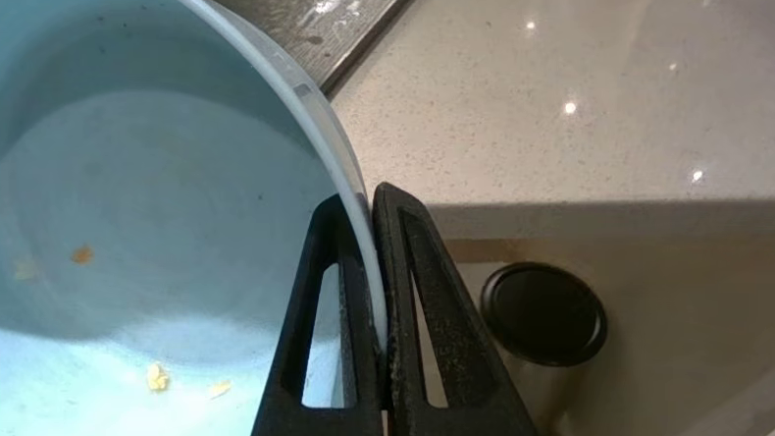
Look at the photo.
If the black lid were shoved to the right across the picture, would it head toward the edge or the middle?
A: the middle
B: the edge
B
Would the black lid get closer to the centre if the camera's view shifted left?
A: no
B: yes
A
